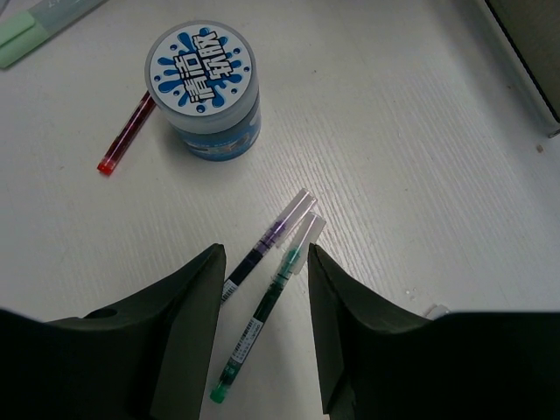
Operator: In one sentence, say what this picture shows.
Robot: A robot or hand-held gripper's dark jaws are over a pale surface with several pens and a round jar on it.
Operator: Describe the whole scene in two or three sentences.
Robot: A pale, light grey surface holds a round jar with a splash design on its lid, along with a few slim capped pens. Two of the pens lie side by side near the black gripper jaws at the bottom, and a red one lies beside the jar. A pale green object sits in the top left corner, and part of a dark grey object with a pale edge shows at the top right.
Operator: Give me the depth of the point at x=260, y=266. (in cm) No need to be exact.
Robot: 24
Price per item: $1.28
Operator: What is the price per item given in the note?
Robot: $1.28 per item
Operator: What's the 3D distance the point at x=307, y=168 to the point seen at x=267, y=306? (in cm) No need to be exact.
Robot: 10
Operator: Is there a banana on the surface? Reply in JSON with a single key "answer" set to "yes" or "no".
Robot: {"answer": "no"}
